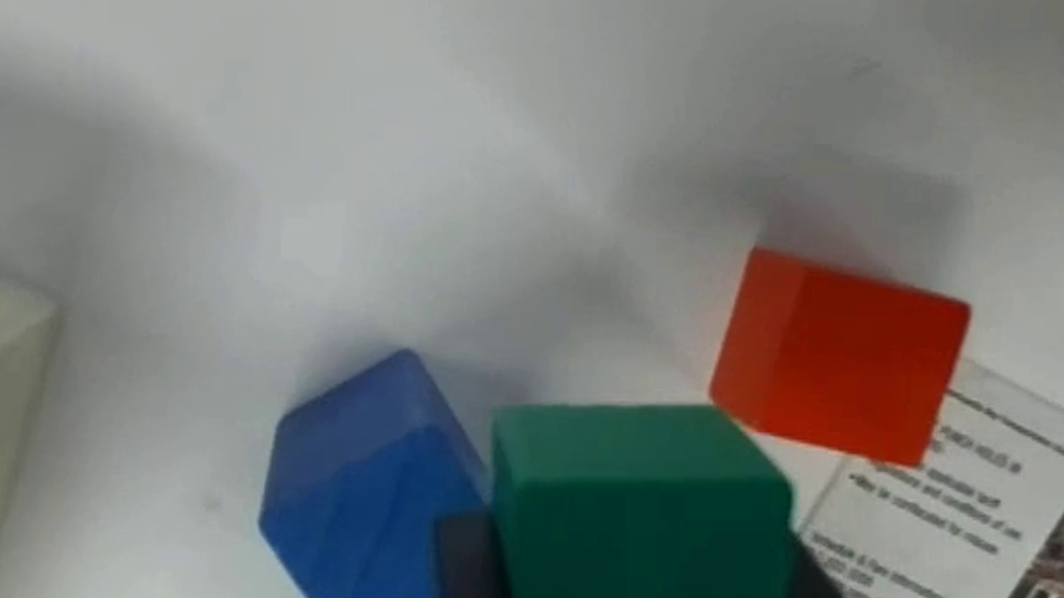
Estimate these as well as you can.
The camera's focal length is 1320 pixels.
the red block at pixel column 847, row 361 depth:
0.214 metres.
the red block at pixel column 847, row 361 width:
0.039 metres.
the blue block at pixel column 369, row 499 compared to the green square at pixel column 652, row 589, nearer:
The green square.
